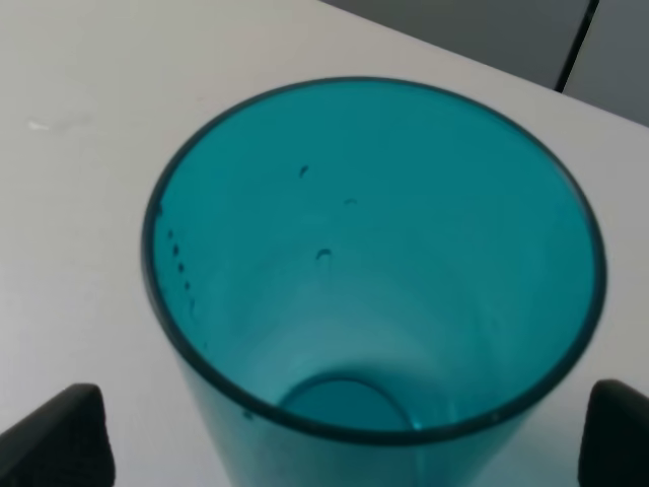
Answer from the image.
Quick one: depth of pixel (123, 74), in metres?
around 0.278 m
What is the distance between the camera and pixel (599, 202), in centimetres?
around 25.0 cm
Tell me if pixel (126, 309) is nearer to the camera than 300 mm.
yep
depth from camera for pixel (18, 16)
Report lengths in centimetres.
around 29.6 cm
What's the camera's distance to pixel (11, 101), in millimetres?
around 263 mm
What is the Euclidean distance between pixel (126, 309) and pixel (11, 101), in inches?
around 4.6 in
